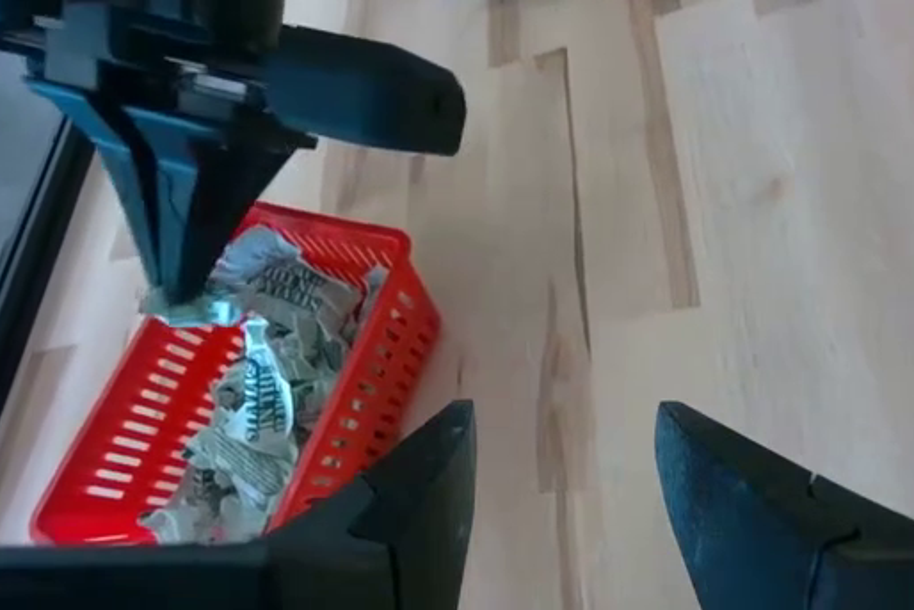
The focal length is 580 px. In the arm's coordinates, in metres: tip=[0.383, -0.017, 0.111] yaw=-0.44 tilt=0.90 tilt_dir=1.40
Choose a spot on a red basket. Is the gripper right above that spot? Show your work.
Red basket: at (121, 468)
Where the gripper would land: (645, 520)
Error right in the picture ≈ -0.204 m
Error up in the picture ≈ 0.027 m
Picture right, in the arm's axes = (cos(yaw), sin(yaw)) = (cos(-0.44), sin(-0.44)) = (0.905, -0.426)
Picture up, in the arm's axes = (-sin(yaw), cos(yaw)) = (0.426, 0.905)
Move = error right × picture right + error up × picture up = -0.204 × (0.905, -0.426) + 0.027 × (0.426, 0.905) = (-0.173, 0.111) m
Goal = tip + move = (0.383, -0.017) + (-0.173, 0.111) = (0.210, 0.094) m
Length of the move = √((-0.173)² + 0.111²) = 0.206 m
Lined up (within 0.02 m)? 0.206 ≥ 0.02, so no
